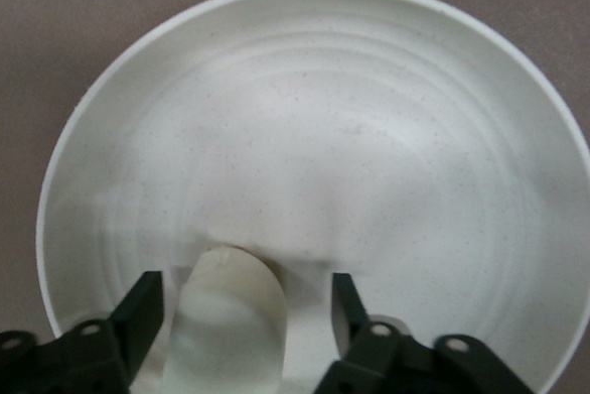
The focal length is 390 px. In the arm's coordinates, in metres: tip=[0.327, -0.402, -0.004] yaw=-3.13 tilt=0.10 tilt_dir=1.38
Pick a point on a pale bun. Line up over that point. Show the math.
Pale bun: pixel (229, 314)
Going straight down, the gripper lands at: (246, 304)
Offset right in the picture ≈ -0.002 m
Offset up in the picture ≈ 0.018 m, ignoring height (the point only appears below the landing spot because of the viewpoint)
Picture right, in the arm's axes = (cos(yaw), sin(yaw)) = (cos(-3.13), sin(-3.13)) = (-1.000, -0.012)
Picture up, in the arm's axes = (-sin(yaw), cos(yaw)) = (0.012, -1.000)
Move = offset right × picture right + offset up × picture up = -0.002 × (-1.000, -0.012) + 0.018 × (0.012, -1.000) = (0.002, -0.018) m
New position = tip + move = (0.327, -0.402) + (0.002, -0.018) = (0.329, -0.420) m
Length of the move = √(0.002² + (-0.018)²) = 0.018 m
Lined up before the move (within 0.02 m)? 0.018 < 0.02, so yes
